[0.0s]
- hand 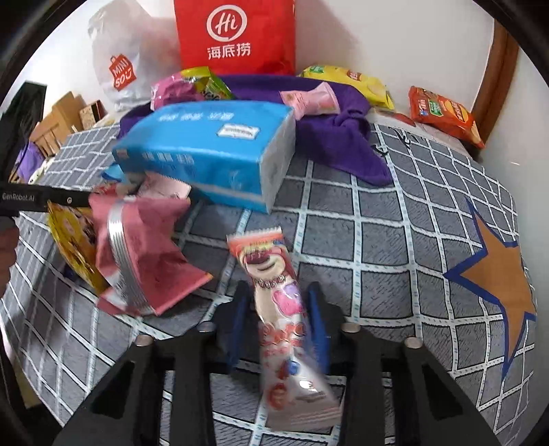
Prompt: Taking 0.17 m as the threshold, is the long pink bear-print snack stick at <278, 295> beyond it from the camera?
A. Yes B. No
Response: B. No

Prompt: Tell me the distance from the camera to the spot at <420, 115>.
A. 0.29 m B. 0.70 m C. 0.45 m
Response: A. 0.29 m

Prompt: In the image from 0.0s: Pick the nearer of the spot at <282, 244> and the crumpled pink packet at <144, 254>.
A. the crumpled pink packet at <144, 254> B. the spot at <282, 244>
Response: A. the crumpled pink packet at <144, 254>

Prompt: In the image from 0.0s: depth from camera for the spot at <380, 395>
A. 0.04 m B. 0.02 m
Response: A. 0.04 m

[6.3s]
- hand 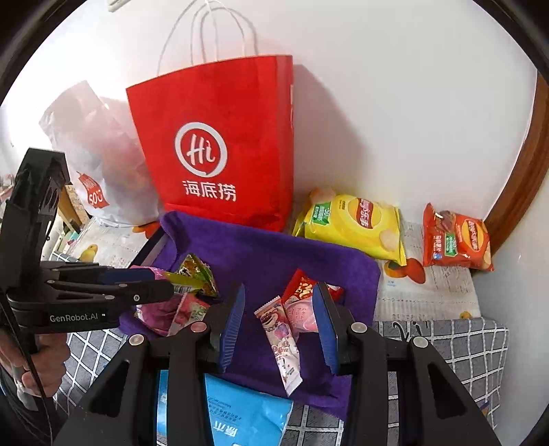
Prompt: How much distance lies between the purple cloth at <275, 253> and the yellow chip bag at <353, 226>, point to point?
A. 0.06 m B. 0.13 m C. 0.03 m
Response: B. 0.13 m

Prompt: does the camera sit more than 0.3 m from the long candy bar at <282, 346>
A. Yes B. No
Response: B. No

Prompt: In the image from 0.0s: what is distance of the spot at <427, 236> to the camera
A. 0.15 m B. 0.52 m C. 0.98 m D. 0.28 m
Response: A. 0.15 m

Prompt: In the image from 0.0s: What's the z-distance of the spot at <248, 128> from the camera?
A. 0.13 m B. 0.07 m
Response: A. 0.13 m

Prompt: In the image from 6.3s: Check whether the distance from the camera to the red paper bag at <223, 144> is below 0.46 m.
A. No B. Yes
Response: B. Yes

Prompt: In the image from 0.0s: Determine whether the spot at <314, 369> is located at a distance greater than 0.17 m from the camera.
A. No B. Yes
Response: A. No

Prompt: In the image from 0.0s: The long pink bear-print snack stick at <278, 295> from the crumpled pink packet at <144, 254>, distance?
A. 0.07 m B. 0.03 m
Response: A. 0.07 m

